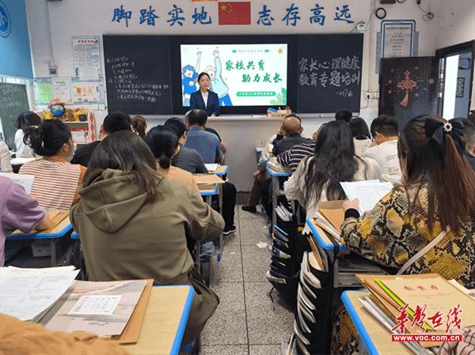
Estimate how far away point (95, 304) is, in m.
1.047
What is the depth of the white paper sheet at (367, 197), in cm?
179.4
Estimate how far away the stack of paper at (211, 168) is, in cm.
339.0
